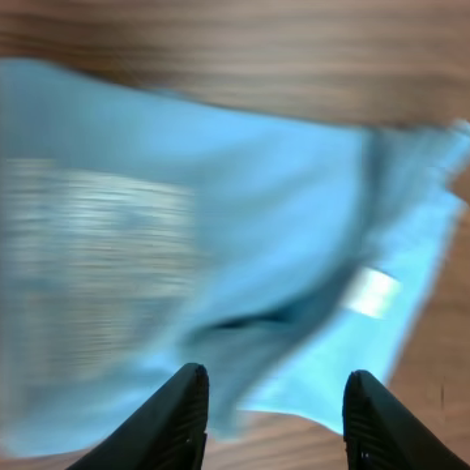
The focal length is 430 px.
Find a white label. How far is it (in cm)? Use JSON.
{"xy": [375, 287], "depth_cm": 26.1}
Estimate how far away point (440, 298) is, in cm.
30.0
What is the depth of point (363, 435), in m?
0.077
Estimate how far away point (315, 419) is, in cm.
27.7
